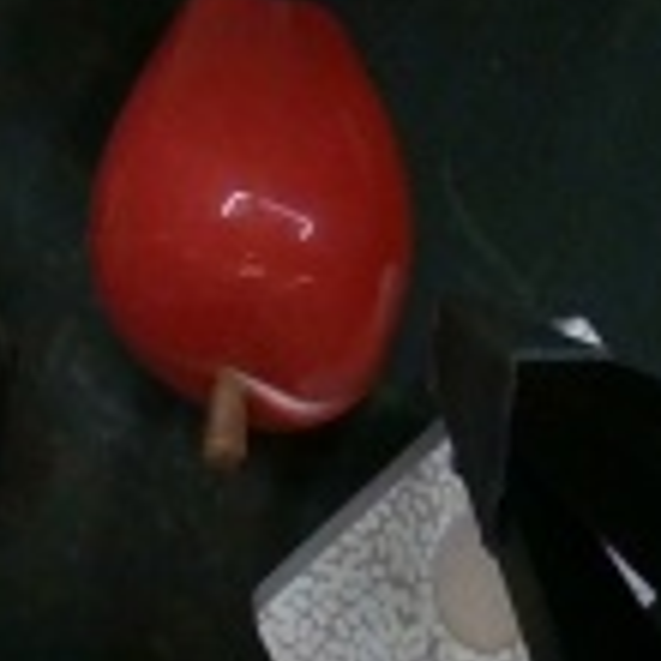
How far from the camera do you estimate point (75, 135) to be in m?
0.19

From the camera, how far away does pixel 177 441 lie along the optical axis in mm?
192

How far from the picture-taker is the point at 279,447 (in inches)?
7.62

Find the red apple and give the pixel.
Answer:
(249, 195)

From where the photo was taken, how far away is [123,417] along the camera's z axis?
0.627 ft

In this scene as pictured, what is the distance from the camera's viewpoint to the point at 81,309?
0.627 feet

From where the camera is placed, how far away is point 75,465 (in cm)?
19.0
